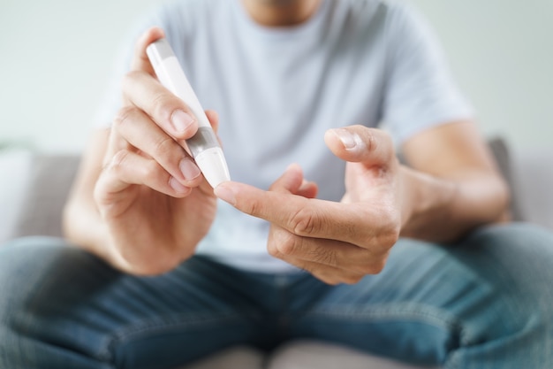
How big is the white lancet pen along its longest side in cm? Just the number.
9.8
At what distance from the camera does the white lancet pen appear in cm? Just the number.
48.5
